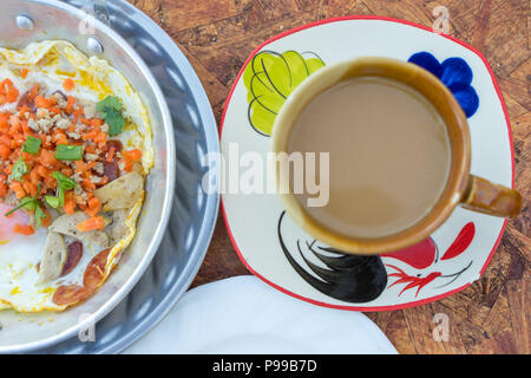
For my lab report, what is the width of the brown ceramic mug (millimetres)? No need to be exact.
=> 85 mm
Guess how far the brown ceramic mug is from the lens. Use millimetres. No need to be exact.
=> 275 mm
